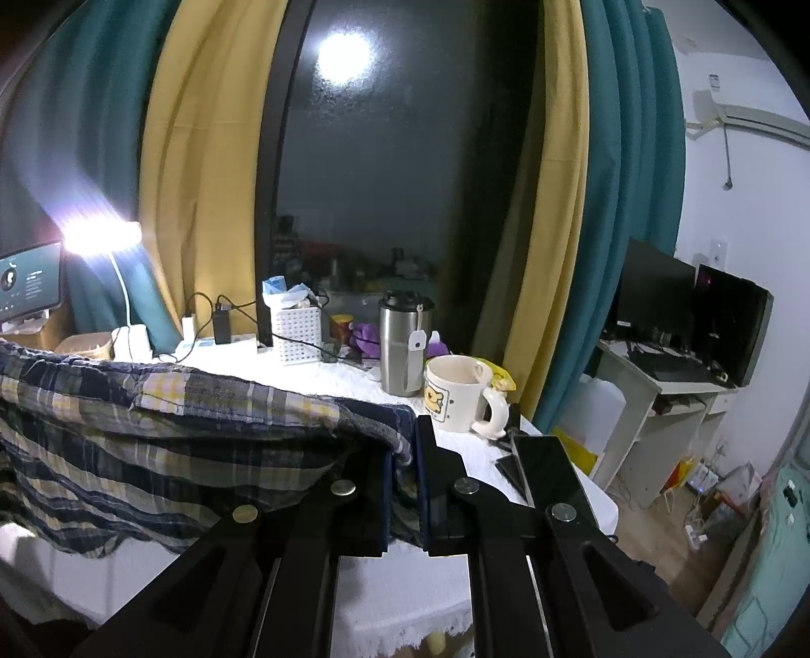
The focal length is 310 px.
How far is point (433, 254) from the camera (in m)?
0.766
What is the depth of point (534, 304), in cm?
73.0
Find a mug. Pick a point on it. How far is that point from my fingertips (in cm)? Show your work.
Where the fingertips would meet: at (406, 434), depth: about 12.9 cm
Mug: at (459, 394), depth: about 41.9 cm
Forward = object depth - fingertip depth = 41.9 - 12.9 = 29.0 cm
Right of the fingertips: about 7.5 cm
Down from the fingertips: about 2.7 cm
Straight-line distance = sqrt(forward^2 + right^2 + down^2) = sqrt(29.0^2 + 7.5^2 + 2.7^2) = 30.1 cm
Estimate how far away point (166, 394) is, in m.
0.084
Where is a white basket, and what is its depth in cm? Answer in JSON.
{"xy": [291, 323], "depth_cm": 55.9}
